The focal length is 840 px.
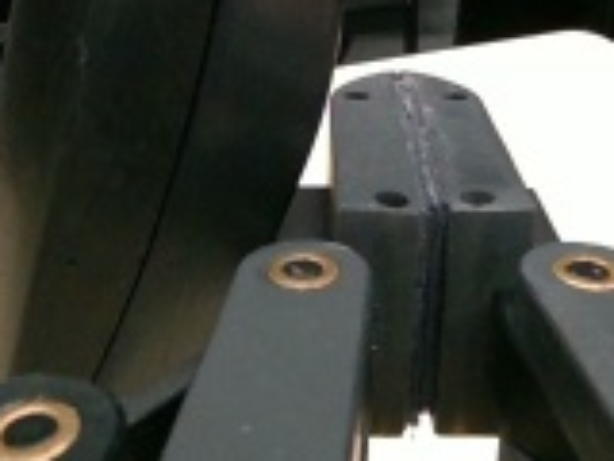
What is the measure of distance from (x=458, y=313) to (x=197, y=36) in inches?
1.51

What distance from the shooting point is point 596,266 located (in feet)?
0.255

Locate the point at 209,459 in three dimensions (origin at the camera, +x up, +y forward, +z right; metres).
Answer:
(-0.015, 0.056, -0.006)

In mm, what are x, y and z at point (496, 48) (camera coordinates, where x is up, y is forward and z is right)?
(141, 628, 147)

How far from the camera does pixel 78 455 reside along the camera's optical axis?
0.193ft

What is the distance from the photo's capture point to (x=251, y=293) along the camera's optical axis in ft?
0.241

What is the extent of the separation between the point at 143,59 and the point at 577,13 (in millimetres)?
1535

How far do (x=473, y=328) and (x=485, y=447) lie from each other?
0.839 feet

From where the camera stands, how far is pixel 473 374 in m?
0.087

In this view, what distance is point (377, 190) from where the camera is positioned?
0.087m

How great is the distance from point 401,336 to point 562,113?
0.497 m

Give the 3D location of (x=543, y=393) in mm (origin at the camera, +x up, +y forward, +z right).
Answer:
(-14, 73, 20)

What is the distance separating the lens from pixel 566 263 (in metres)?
0.078

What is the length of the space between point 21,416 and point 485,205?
0.046 meters

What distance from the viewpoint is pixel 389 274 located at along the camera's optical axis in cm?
8.4

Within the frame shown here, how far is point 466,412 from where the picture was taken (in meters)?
0.089

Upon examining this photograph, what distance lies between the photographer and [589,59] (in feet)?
2.026
